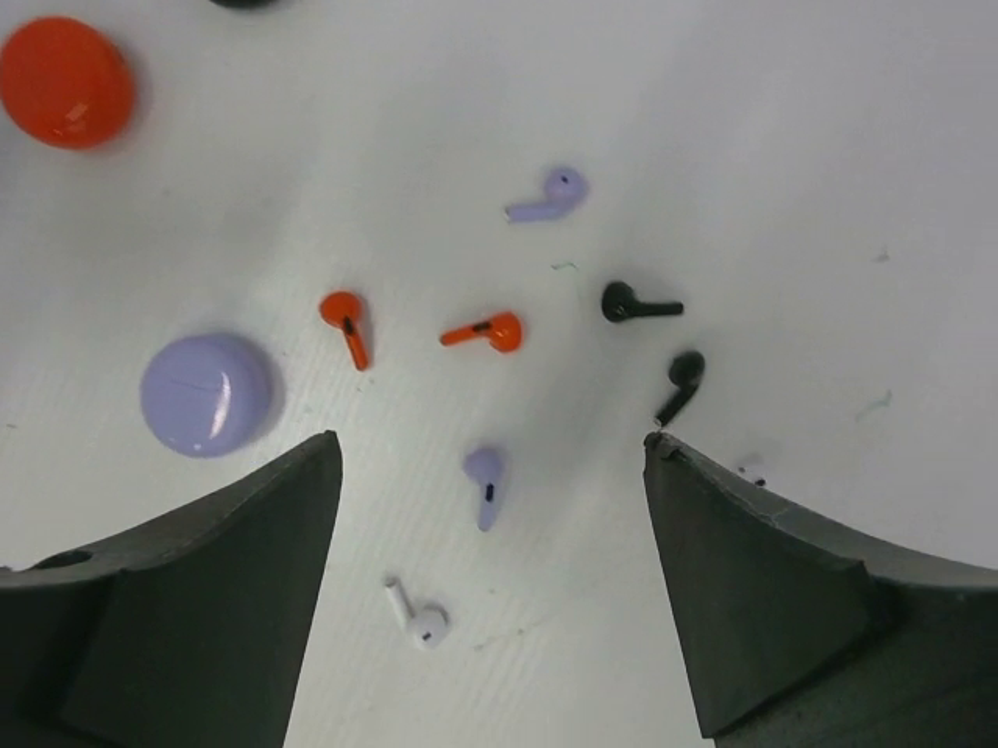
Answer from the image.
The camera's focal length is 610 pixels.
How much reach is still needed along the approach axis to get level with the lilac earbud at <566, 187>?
About 121 millimetres, forward only.
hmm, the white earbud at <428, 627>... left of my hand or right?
Left, judging by the image.
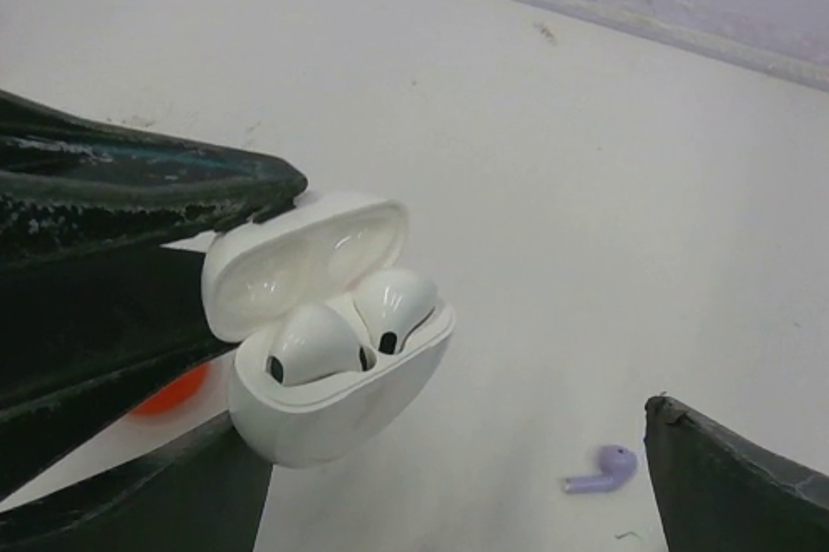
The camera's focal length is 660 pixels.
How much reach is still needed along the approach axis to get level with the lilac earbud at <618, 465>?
About 45 millimetres, forward only.
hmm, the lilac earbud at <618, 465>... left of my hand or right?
Right, judging by the image.
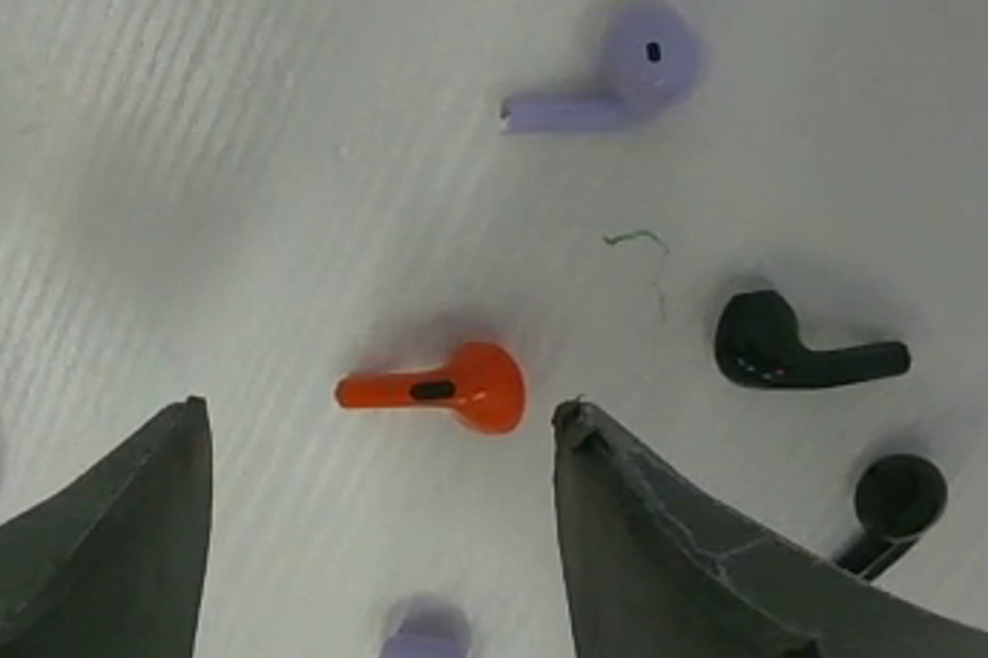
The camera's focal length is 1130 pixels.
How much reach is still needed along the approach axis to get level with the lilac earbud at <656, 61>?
About 54 millimetres, forward only.
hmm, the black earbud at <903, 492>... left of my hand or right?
Right, judging by the image.
